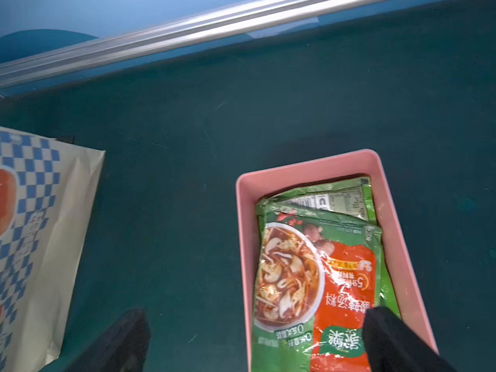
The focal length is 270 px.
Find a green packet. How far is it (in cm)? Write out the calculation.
Position in the image: (322, 254)
Endpoints: (254, 291), (378, 302)
Size in the image = √((378 − 254)² + (302 − 291)²) = 124 px
Physical size ≈ 12.6 cm
Depth = focal length × physical size ÷ size in the image = 270 × 12.6 ÷ 124 = 27.4 cm
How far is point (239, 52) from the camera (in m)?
0.506
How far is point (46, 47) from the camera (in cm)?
53.2
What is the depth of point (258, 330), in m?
0.262
